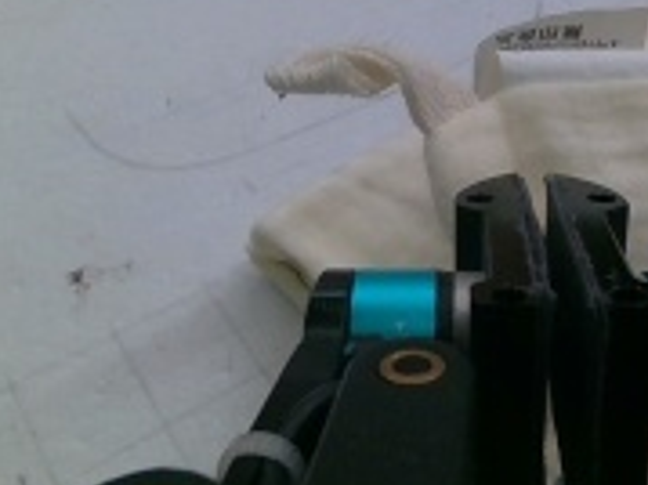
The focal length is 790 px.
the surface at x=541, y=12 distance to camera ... 237 millimeters
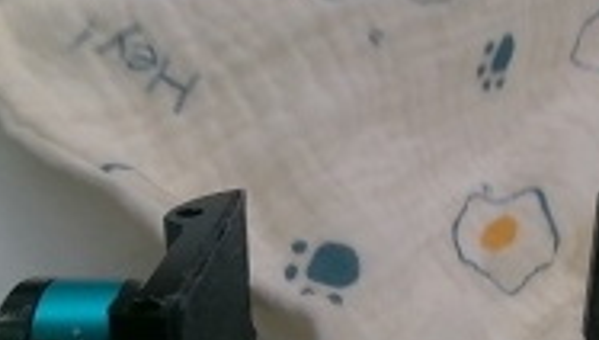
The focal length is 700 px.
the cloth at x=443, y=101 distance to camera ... 187 millimeters
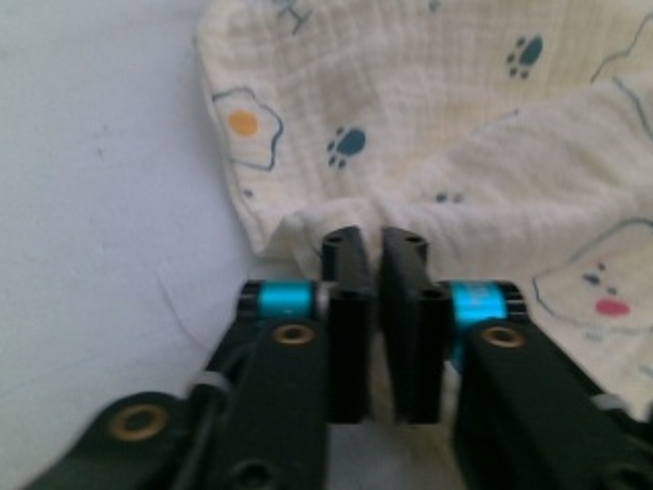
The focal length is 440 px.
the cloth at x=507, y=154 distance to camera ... 135 millimeters
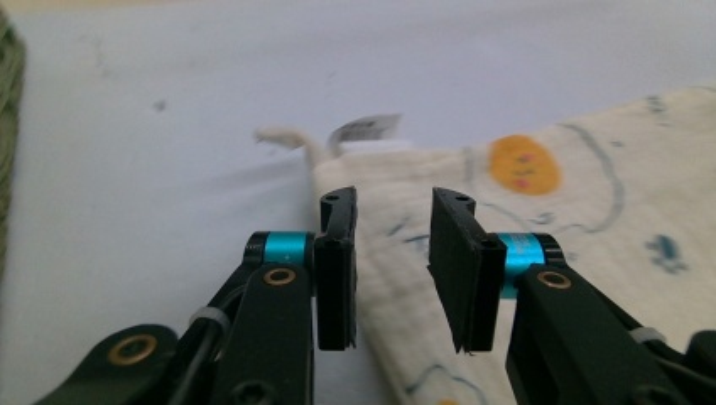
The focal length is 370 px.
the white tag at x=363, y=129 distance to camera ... 174 millimeters
